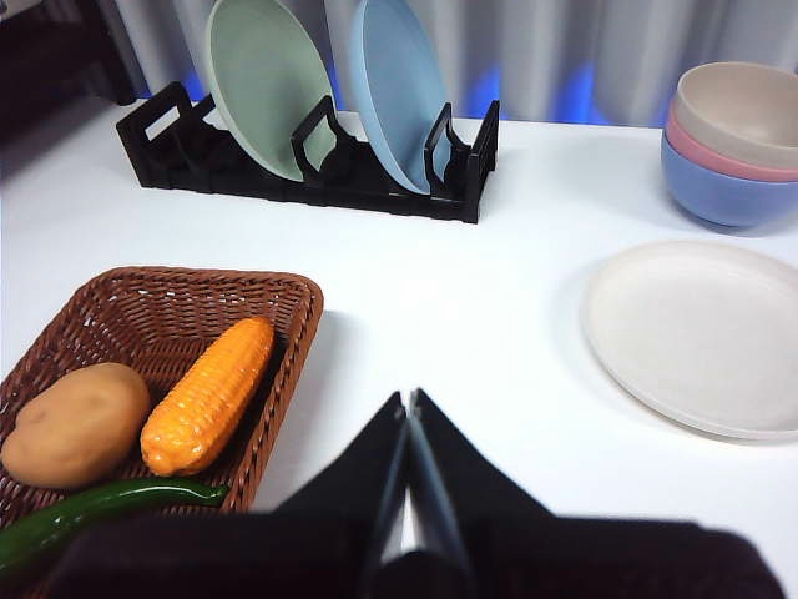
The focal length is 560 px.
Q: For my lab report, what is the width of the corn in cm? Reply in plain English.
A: From the image, the width of the corn is estimated at 4.6 cm.
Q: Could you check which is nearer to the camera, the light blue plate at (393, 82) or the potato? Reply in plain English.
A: Comparing the light blue plate at (393, 82) with the potato, the nearer to the camera is the potato.
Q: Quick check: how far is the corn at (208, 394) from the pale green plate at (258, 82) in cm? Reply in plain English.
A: The distance separating the corn and the pale green plate at (258, 82) is roughly 38.5 cm.
